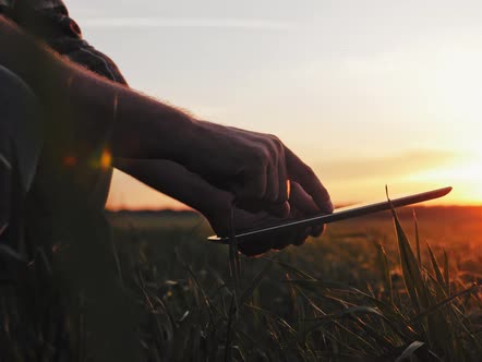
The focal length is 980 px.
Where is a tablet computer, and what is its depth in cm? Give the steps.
Location: (335, 215)
Endpoints: (208, 239), (450, 191)
Size in the image = sqrt((450 - 208)^2 + (239 - 191)^2) = 247 px
True size ≈ 23.0 cm
Distance = focal length * true size / size in the image = 980 * 23.0 / 247 = 91.3 cm
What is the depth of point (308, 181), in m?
1.00
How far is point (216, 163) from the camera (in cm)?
82.8
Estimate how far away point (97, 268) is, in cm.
43.6
